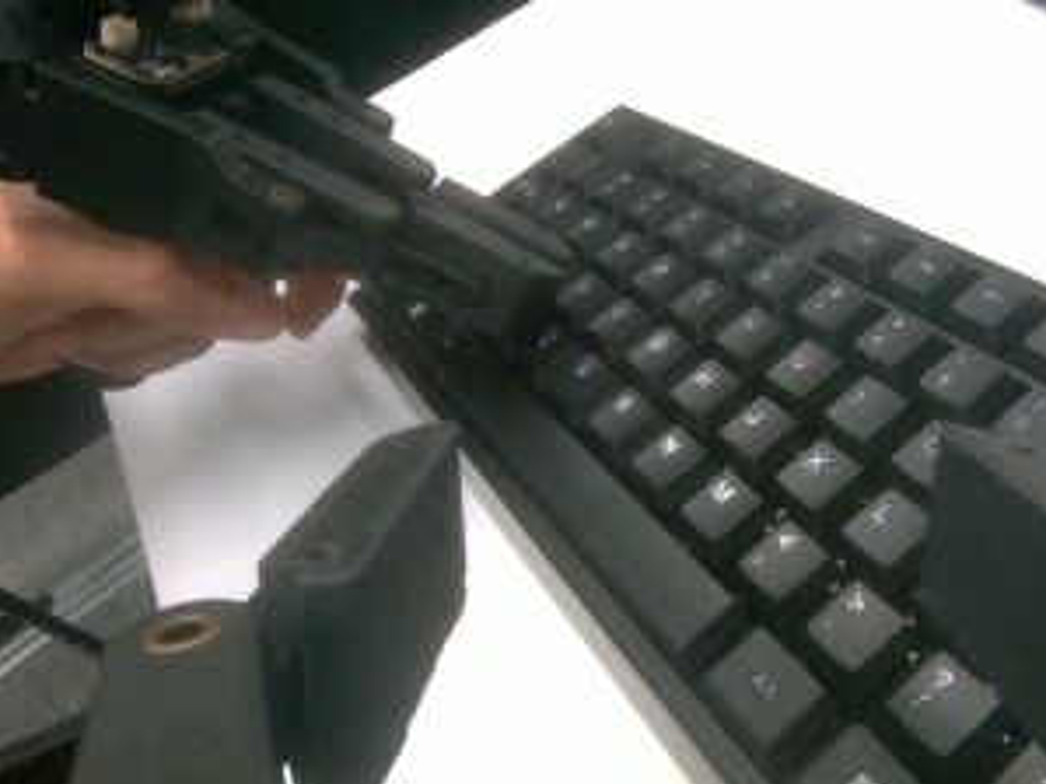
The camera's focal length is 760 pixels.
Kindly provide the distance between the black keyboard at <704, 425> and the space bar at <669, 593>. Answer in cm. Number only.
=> 4.3
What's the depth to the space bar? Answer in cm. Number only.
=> 15.5
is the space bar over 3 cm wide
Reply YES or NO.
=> NO
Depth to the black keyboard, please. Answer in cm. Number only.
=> 18.0
